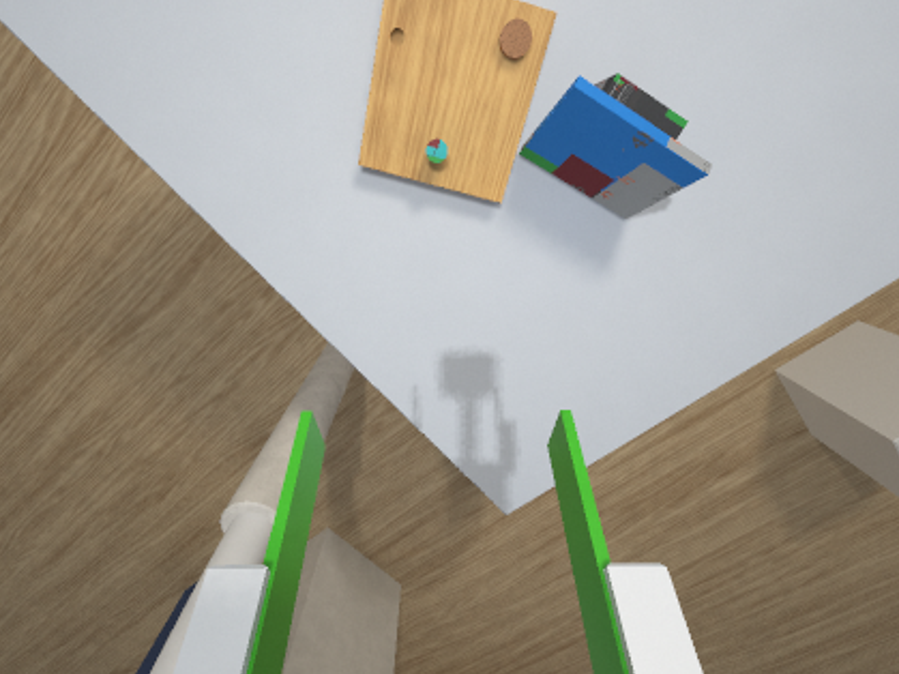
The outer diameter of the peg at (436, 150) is 2 centimeters.
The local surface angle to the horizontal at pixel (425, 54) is 0 degrees.
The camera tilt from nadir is 21 degrees.
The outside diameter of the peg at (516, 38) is 3 centimeters.
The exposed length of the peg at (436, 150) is 2 centimeters.
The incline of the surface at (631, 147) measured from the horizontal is 61 degrees.
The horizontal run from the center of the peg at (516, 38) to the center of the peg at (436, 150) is 11 centimeters.
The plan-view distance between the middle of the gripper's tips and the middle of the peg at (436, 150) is 9 centimeters.
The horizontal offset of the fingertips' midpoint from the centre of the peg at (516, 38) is 18 centimeters.
